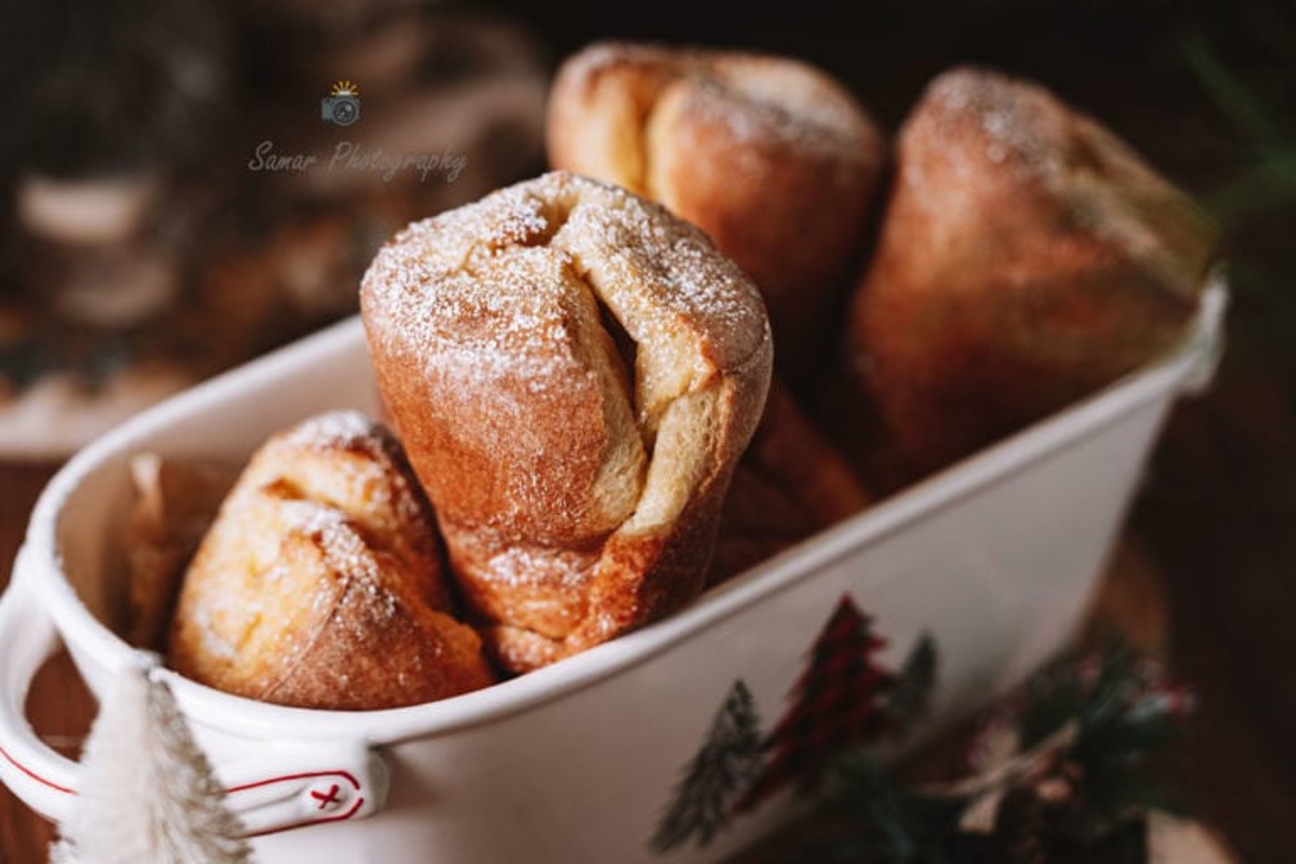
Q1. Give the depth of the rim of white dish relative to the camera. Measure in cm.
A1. 38.5 cm

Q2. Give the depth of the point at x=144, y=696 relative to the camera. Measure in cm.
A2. 32.6 cm

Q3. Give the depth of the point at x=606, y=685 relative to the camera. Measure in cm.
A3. 38.9 cm

